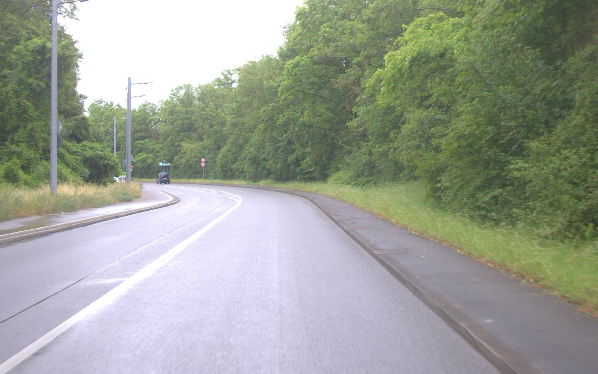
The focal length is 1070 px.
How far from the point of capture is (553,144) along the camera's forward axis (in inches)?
916

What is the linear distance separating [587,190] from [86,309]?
1093 cm

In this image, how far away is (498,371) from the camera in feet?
26.0

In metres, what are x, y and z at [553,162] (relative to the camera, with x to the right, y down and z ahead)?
(5.08, -0.41, 21.10)

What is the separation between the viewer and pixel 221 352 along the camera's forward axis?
9.03m

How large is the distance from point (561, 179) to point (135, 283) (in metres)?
8.89

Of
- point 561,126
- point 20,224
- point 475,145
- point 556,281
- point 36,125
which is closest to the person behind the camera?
point 556,281

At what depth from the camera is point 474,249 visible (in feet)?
56.9

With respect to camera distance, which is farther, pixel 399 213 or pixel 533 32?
pixel 399 213

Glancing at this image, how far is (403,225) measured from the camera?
87.0ft

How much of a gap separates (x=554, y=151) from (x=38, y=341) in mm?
13784

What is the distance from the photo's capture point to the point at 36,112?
61.5m

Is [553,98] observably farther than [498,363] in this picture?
Yes

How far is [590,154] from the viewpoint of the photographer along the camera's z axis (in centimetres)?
2058

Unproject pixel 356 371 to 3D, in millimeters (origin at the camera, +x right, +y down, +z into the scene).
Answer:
(453, 1432, 8187)

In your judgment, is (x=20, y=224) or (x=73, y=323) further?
(x=20, y=224)

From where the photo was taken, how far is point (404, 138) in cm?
4903

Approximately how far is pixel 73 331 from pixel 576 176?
1243cm

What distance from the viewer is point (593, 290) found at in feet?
35.7

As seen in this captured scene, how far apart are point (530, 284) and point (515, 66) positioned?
525 inches

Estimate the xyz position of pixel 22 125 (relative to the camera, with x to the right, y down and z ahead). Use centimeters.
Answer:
(-1606, -334, 6240)

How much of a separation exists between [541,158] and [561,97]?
7.95 ft

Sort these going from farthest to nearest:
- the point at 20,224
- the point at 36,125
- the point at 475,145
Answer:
the point at 36,125 > the point at 20,224 > the point at 475,145
